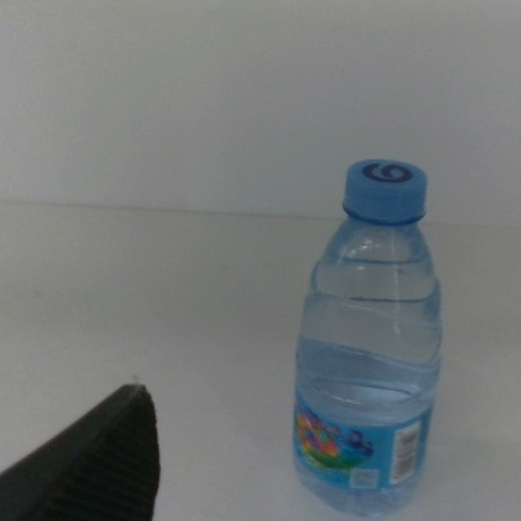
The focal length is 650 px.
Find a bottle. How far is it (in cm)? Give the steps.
Position in the image: (369, 340)
Edges: (301, 333), (441, 340)
Span in the image = sqrt((441 - 301)**2 + (340 - 333)**2) = 140 px
True span ~ 6.2 cm
Distance = focal length * true span / span in the image = 650 * 6.2 / 140 = 28.8 cm
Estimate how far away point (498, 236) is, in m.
0.591
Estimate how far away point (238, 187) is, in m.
0.571
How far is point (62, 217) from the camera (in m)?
0.570
